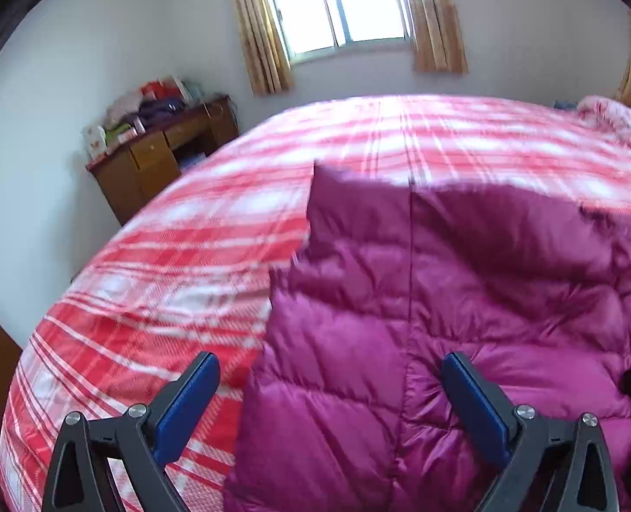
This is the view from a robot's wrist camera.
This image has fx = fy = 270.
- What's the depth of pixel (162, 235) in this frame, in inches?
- Approximately 14.0 in.
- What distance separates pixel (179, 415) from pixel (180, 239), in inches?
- Approximately 11.9 in.
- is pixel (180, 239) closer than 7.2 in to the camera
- No.
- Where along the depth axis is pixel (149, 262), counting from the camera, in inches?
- Approximately 11.9 in.
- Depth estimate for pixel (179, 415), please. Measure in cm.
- Approximately 7.0 cm.
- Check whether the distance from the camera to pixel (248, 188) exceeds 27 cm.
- Yes.
